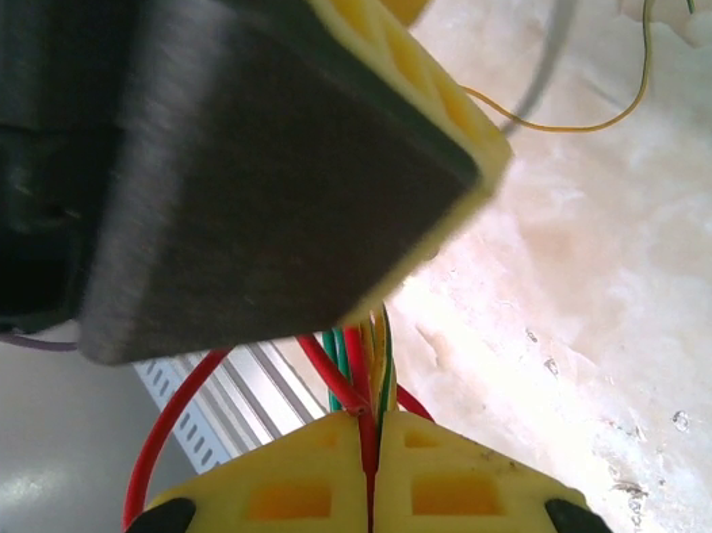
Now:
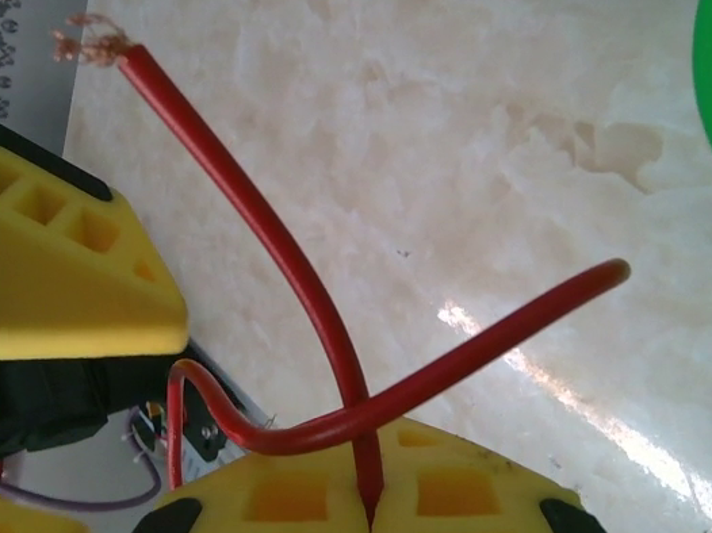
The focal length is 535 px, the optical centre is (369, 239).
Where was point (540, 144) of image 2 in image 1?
out of view
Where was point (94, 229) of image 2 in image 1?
moved
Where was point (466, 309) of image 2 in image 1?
hidden
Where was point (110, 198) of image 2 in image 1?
moved
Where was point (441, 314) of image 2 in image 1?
hidden
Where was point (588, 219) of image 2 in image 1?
[622, 73]
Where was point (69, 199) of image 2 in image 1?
moved
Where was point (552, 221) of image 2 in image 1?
[582, 73]
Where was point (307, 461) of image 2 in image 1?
on the gripper
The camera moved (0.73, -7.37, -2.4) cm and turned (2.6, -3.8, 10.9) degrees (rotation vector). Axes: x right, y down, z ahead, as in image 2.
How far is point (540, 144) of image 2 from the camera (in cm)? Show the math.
Same point in image 1: out of view, so can't triangulate
Depth by eye ≈ 26.2 cm
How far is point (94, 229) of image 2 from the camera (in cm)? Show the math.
Same point in image 1: it moved, so can't triangulate
Depth by eye ≈ 12.3 cm
